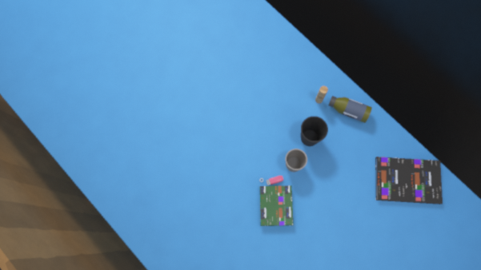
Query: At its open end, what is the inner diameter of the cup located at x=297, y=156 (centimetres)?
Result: 5 centimeters
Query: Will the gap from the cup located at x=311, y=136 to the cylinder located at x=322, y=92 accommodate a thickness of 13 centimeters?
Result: no
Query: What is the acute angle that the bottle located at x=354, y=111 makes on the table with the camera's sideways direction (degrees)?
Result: 23 deg
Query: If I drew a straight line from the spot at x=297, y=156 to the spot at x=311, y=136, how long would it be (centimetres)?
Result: 8 centimeters
